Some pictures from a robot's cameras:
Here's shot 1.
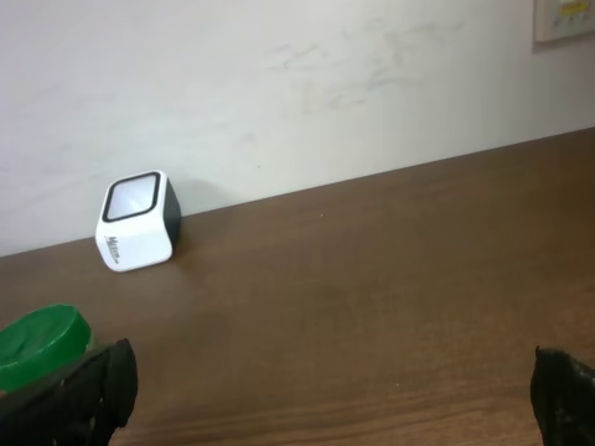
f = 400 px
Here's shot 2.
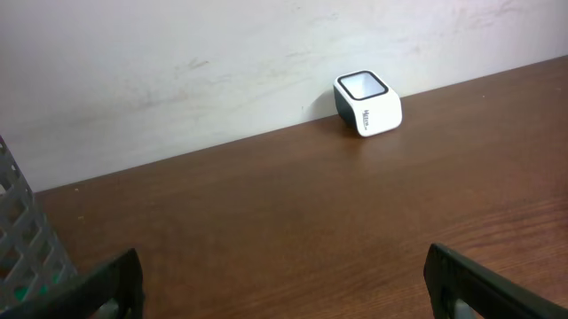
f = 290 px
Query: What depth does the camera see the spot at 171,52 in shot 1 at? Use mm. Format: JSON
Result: {"answer_mm": 551}
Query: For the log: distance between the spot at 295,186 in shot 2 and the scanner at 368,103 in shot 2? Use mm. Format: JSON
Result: {"answer_mm": 203}
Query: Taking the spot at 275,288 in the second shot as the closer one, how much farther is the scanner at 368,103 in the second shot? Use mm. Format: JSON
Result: {"answer_mm": 215}
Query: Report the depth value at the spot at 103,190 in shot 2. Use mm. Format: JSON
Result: {"answer_mm": 550}
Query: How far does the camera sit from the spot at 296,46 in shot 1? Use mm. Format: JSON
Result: {"answer_mm": 546}
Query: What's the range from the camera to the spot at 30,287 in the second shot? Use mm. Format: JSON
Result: {"answer_mm": 228}
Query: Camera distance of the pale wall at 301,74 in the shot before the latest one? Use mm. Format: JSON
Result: {"answer_mm": 563}
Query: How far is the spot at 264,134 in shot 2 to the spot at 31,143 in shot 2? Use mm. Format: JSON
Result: {"answer_mm": 463}
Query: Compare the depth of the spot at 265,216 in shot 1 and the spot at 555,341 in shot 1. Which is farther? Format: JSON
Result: {"answer": "spot at 265,216 in shot 1"}
